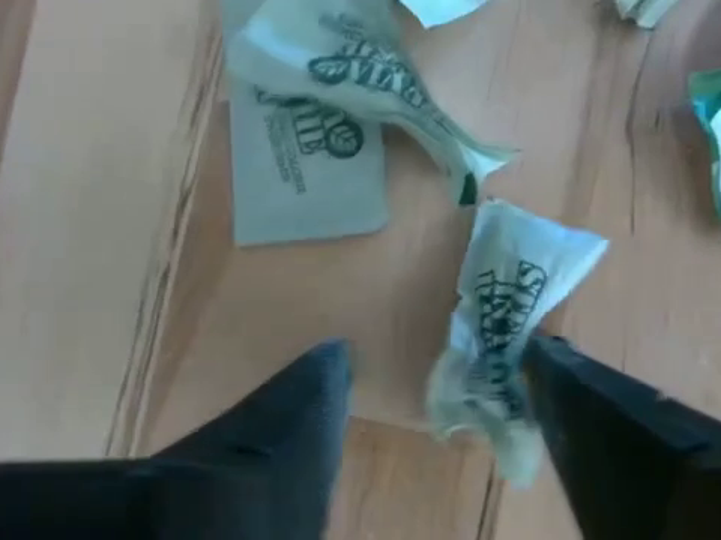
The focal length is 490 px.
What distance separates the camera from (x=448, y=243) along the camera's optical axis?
98 millimetres

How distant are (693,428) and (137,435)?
10.3 cm

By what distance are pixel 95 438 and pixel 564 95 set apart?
123mm

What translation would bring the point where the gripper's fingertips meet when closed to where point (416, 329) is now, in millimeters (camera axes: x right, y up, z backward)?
(-7, 7, 9)

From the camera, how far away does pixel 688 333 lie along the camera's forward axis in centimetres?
10.1

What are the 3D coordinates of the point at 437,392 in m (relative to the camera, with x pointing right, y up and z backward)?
(0.015, -0.024, -0.093)

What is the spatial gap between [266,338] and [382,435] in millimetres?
32

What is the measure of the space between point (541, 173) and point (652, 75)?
0.106 ft

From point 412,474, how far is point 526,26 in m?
0.10

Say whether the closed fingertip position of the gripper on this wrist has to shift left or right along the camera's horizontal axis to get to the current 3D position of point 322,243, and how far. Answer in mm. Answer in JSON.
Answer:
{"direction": "left", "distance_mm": 27}

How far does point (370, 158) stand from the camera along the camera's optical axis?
0.317ft

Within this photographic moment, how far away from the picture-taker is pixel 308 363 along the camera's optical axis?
0.09 m

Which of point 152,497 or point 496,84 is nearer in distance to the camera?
point 152,497

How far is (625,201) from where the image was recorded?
0.331 ft

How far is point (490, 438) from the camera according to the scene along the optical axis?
3.62 inches

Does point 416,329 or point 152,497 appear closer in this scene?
point 152,497

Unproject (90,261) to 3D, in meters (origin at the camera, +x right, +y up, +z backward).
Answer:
(-0.056, 0.002, -0.106)

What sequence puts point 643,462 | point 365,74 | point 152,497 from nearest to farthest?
point 152,497 → point 643,462 → point 365,74

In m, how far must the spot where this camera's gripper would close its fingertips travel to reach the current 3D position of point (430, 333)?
0.01

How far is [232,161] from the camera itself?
10.3 cm

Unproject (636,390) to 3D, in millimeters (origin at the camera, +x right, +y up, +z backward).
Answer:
(44, -19, -75)

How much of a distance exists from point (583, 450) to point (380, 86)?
0.08 meters

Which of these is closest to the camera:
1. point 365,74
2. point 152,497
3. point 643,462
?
point 152,497

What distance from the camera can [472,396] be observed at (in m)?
0.09

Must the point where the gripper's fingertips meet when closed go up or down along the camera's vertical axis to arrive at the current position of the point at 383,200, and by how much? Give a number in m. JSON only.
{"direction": "up", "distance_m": 0.033}

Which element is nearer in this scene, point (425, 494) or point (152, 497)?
point (152, 497)

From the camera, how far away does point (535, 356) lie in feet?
0.32
